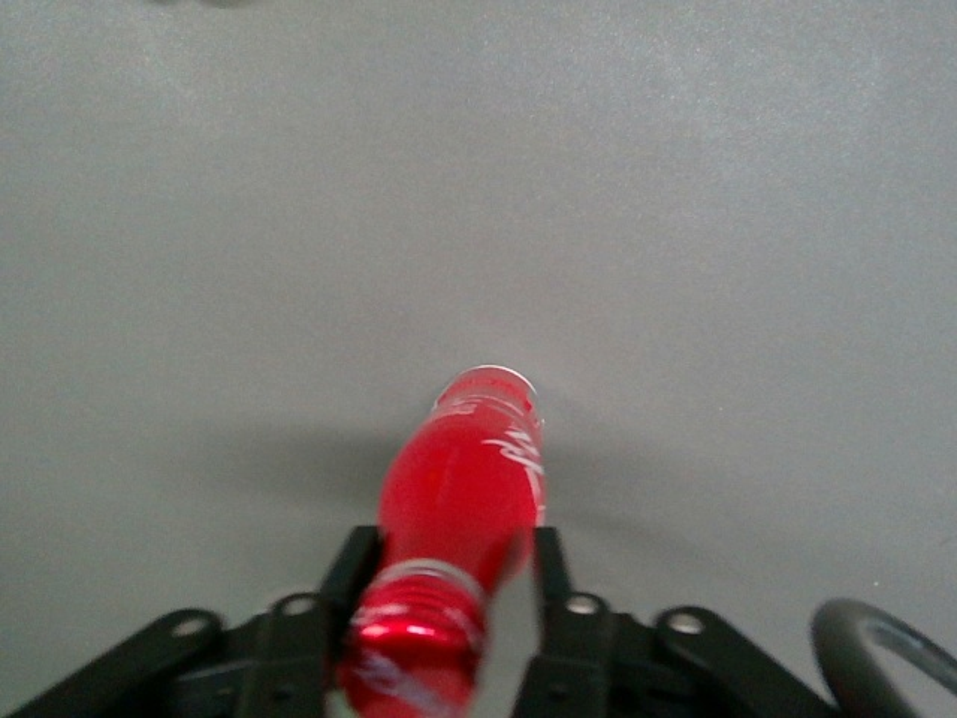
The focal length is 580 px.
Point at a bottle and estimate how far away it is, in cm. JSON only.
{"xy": [464, 489], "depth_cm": 15.0}
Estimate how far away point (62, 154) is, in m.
0.283
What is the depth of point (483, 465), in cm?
16.1
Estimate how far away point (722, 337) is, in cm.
27.3
